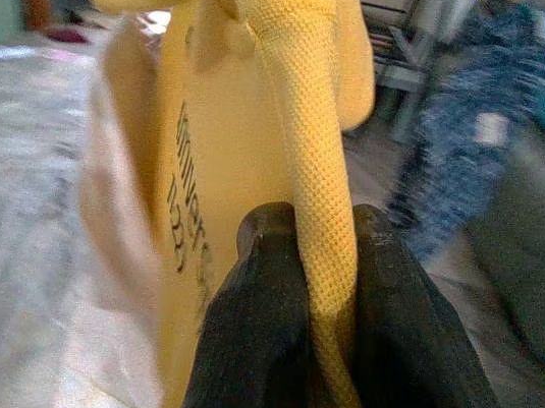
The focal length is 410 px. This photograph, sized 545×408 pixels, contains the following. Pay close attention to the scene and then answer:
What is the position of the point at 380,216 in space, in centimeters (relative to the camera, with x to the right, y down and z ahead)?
(2.0, 0.2, 7.7)

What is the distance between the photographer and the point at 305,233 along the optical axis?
0.070 m

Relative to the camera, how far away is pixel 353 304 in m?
0.067

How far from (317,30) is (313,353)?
5.8 cm

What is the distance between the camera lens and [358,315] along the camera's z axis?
0.215 ft

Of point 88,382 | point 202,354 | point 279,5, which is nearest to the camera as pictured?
point 202,354

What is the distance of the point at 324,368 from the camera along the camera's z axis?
0.218 feet

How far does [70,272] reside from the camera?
960mm

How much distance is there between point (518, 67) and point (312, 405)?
0.487 meters

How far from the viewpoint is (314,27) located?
0.259 feet

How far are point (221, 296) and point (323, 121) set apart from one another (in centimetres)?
3.5

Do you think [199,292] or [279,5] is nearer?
[279,5]

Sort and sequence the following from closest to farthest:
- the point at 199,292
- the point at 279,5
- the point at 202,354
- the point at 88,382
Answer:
the point at 202,354 → the point at 279,5 → the point at 199,292 → the point at 88,382

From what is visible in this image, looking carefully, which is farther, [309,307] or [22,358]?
[22,358]

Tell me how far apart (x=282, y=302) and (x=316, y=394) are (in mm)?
18

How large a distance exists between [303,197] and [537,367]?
1131mm

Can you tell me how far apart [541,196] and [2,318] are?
119.6 centimetres

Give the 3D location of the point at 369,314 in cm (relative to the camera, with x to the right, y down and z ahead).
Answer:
(1.4, 1.6, 6.2)

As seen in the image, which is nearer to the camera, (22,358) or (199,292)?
(199,292)

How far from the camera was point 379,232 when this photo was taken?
0.237ft

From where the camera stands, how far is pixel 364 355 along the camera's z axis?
62 millimetres

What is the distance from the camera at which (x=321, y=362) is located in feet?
0.219

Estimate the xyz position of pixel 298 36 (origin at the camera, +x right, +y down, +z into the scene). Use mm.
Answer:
(5, -32, 78)
